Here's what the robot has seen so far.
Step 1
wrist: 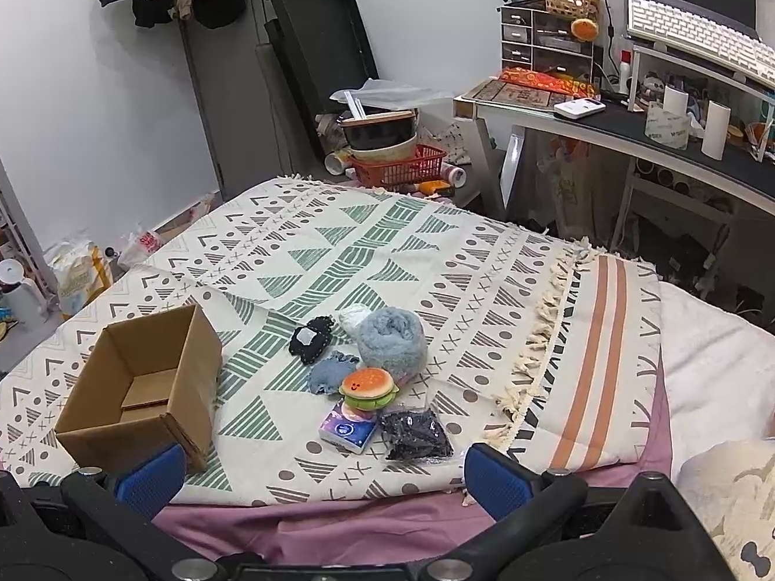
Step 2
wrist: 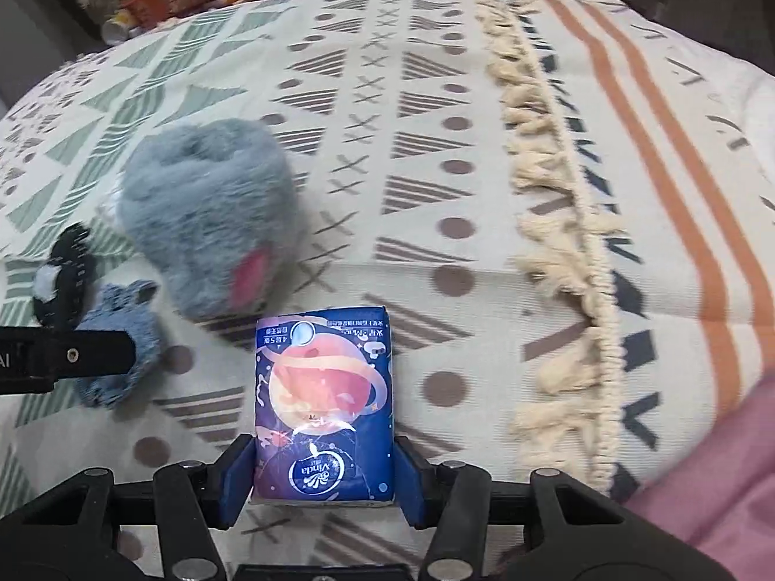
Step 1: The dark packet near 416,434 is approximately 6.7 centimeters in width.
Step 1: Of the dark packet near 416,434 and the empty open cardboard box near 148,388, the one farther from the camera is the empty open cardboard box.
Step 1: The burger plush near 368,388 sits 44.6 centimeters from the camera.
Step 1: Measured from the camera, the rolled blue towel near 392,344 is 47.6 centimeters away.
